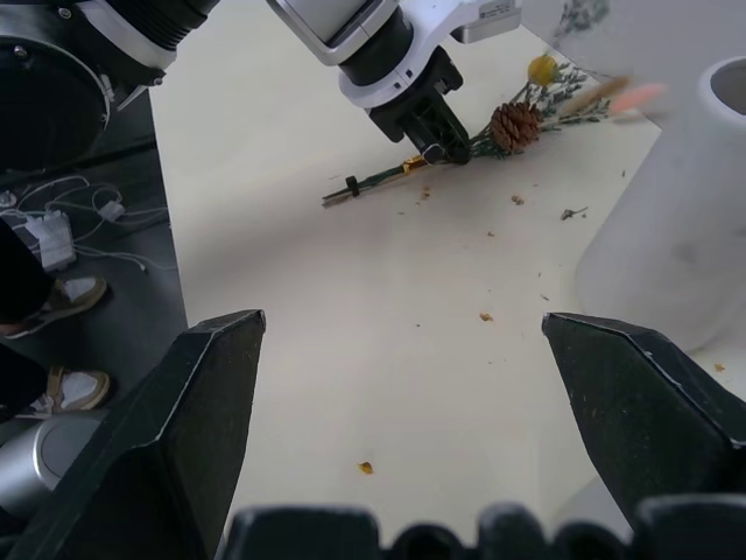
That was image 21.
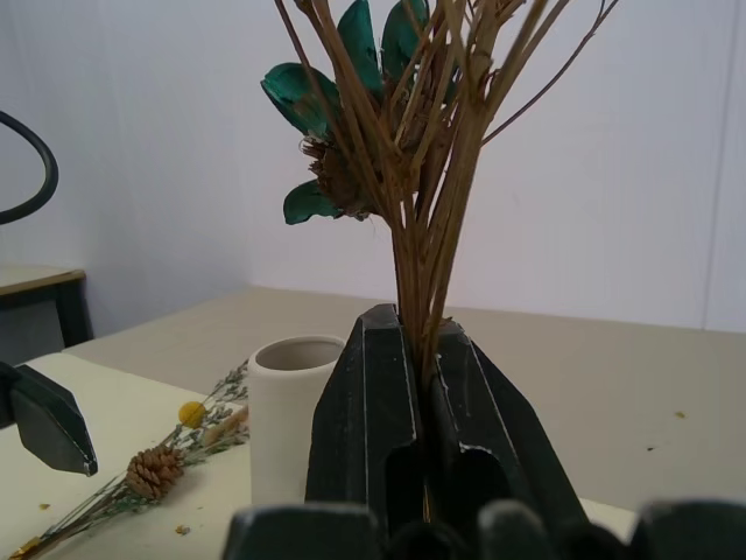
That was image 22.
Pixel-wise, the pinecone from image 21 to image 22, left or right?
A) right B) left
B
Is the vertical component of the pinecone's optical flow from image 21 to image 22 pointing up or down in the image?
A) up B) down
B
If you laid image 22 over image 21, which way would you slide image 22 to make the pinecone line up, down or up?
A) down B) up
B
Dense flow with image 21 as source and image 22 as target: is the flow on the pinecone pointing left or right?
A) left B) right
A
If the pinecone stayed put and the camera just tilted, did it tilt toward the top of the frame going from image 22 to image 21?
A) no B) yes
A
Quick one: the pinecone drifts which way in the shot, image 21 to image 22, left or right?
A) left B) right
A
